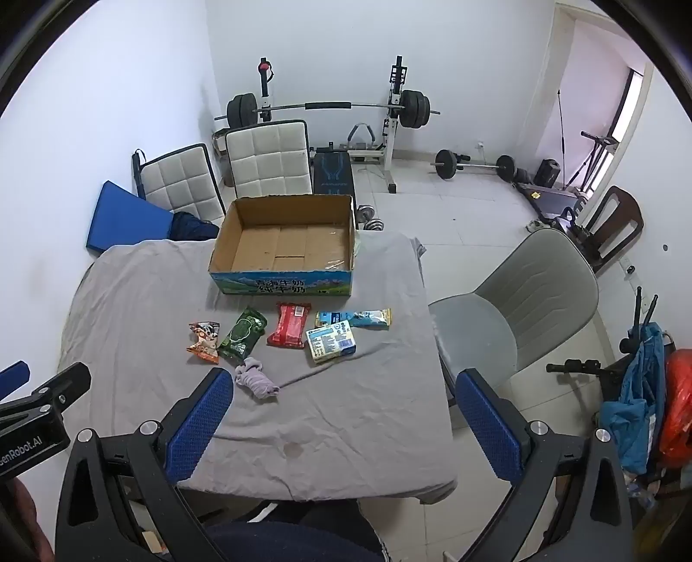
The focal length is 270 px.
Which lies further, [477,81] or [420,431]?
[477,81]

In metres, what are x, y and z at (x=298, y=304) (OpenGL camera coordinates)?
(-0.101, -0.029, -0.519)

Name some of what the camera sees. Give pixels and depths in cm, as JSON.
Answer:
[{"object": "grey chair", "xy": [519, 303], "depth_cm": 73.6}, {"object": "orange snack pack", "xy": [203, 342], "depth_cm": 43.3}, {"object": "empty cardboard box", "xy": [286, 247], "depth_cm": 61.1}, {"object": "blue bar wrapper", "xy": [355, 319], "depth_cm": 49.7}, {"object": "green pack", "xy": [242, 334], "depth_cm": 45.6}, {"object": "grey-clothed table", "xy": [346, 411], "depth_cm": 41.2}]

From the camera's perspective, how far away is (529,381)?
100.2 centimetres

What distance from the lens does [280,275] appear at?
1.562 feet

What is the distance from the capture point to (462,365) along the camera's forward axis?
719mm

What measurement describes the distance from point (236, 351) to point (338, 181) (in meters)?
1.447

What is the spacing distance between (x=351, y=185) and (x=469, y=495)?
177.1 cm

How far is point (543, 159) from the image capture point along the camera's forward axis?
1807 mm

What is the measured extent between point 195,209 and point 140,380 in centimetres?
82.0

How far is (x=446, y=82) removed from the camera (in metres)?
1.453

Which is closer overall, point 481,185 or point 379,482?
point 379,482

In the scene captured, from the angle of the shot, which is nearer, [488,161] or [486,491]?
[486,491]

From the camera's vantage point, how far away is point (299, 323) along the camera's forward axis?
0.489 metres

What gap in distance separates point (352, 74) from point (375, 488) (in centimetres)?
214.5

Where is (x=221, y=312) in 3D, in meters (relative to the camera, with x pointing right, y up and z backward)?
(-0.262, -0.046, -0.502)

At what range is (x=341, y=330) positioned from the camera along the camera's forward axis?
461mm

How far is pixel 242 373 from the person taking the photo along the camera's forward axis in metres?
0.412
